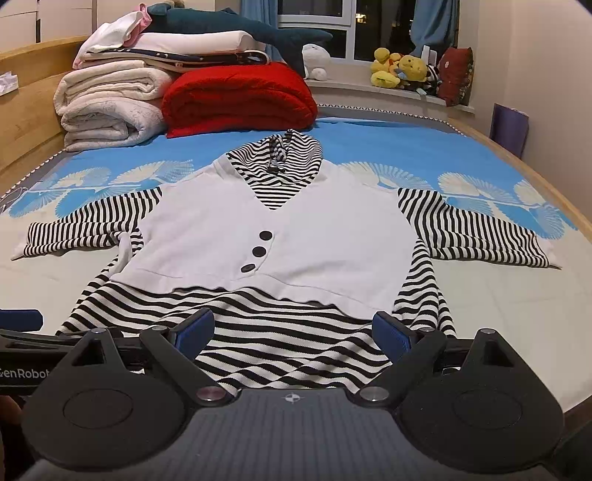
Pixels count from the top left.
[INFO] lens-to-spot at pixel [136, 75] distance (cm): 78.7
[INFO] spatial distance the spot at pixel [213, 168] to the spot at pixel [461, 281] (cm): 55.9
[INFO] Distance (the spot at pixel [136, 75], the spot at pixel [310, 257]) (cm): 101.7
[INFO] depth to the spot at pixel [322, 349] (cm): 28.2
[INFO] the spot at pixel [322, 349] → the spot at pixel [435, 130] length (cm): 123.0
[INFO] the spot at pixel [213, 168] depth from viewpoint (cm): 61.1
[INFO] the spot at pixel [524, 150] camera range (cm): 102.3
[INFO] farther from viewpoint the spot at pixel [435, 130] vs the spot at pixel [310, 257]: spot at pixel [435, 130]
